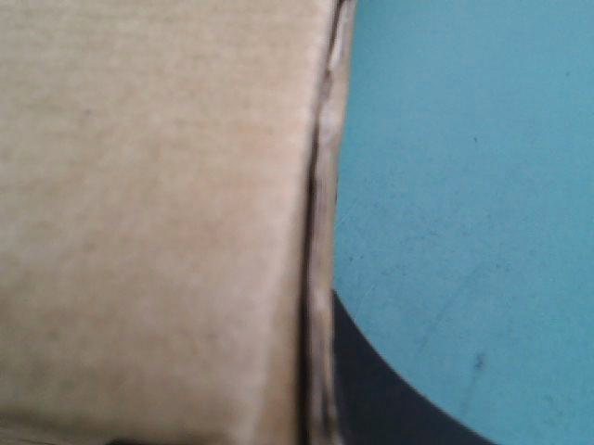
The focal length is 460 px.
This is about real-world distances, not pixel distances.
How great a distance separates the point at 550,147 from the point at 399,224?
0.379 feet

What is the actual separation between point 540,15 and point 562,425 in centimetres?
28.0

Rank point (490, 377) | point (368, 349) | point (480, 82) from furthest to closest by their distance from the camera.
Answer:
point (480, 82)
point (490, 377)
point (368, 349)

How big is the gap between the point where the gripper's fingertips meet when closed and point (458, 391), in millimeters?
179

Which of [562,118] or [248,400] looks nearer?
[248,400]

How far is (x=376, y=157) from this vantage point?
12.36 inches

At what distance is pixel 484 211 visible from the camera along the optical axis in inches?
11.62

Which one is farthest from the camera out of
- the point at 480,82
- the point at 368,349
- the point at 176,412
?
the point at 480,82

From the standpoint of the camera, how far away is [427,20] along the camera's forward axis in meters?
0.351

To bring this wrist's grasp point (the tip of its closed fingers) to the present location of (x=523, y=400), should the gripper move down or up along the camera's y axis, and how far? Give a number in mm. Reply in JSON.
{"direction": "down", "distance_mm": 78}

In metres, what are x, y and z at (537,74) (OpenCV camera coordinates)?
(0.172, -0.090, 0.328)

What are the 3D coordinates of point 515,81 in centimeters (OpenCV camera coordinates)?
(15.6, -8.5, 32.8)

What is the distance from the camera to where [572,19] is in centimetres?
34.3

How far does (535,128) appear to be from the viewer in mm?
314

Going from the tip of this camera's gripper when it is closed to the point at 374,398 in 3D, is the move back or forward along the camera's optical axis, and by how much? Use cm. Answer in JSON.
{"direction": "back", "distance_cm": 5.1}

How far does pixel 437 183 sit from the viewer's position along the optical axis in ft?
0.998

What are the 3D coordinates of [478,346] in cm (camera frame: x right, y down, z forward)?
(10.5, 8.4, 26.6)

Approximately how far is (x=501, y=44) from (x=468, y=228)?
147 millimetres

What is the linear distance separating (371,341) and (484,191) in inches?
4.81

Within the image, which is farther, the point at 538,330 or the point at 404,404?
the point at 538,330

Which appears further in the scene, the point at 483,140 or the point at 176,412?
the point at 483,140

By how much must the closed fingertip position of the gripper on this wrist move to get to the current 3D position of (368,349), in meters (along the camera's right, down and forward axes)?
(0.012, -0.004, -0.035)

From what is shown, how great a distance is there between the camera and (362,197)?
30.4 cm

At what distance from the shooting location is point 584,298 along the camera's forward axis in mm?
272

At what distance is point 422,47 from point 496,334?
20.7cm

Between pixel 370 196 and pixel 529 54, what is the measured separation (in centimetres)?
16.1

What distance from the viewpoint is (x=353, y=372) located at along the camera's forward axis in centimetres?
8.0
